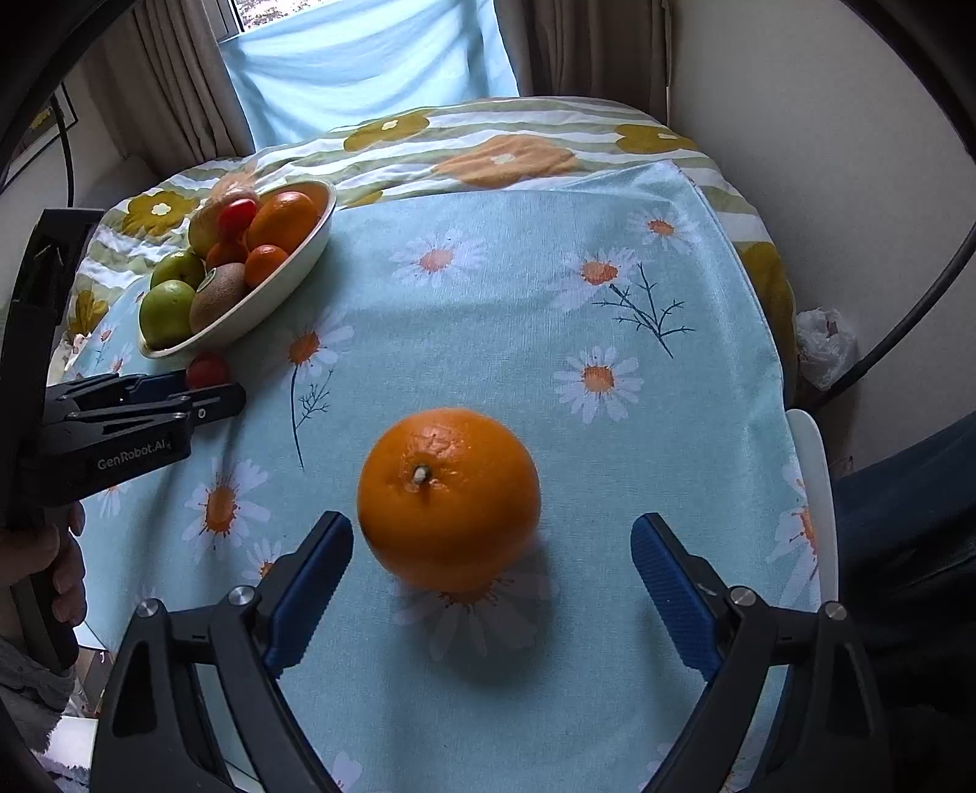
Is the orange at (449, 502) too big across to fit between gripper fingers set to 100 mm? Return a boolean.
false
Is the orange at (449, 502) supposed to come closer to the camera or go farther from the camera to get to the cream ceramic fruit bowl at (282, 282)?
farther
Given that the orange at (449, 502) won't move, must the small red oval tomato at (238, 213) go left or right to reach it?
right
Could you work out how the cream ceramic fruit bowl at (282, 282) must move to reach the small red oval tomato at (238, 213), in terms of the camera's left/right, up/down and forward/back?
59 mm to the left / 68 mm up / 7 mm forward
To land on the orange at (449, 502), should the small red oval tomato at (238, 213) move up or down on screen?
down
